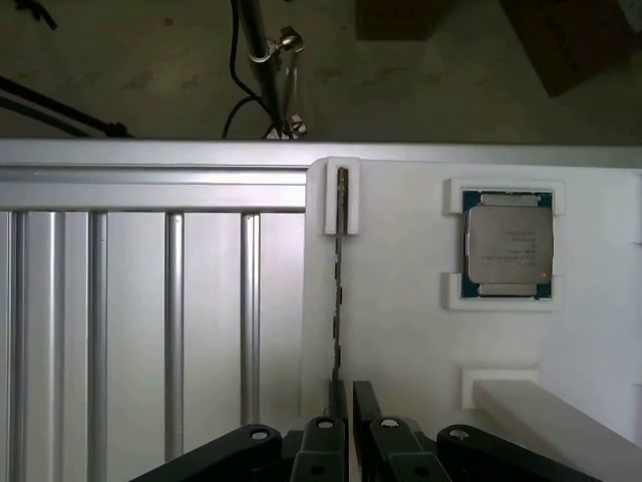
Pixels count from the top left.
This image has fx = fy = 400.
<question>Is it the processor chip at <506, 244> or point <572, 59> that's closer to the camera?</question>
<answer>the processor chip at <506, 244></answer>
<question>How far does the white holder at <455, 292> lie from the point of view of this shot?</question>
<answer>0.192 meters</answer>
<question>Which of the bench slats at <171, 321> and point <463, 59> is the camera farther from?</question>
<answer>point <463, 59></answer>
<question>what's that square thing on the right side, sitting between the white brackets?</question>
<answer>a computer processor</answer>
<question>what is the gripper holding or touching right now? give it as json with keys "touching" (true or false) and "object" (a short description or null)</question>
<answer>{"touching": true, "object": "thin upright board seen edge-on, like a ram stick"}</answer>
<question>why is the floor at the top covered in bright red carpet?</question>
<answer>it isn't, the floor there is bare and a dull brownish grey.</answer>
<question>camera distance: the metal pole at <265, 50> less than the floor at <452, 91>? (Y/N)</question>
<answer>Y</answer>
